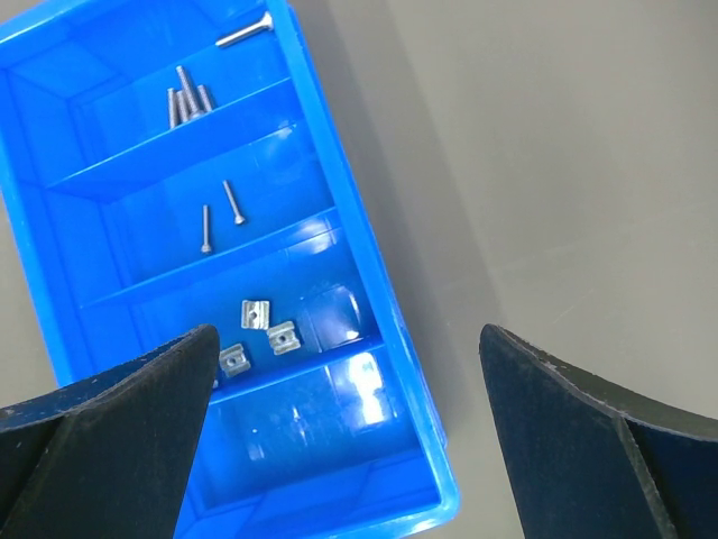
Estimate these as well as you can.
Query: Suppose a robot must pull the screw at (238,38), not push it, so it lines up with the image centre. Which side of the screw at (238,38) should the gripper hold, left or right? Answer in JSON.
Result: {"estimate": "right"}
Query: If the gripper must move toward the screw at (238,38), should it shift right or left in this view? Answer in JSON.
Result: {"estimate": "left"}
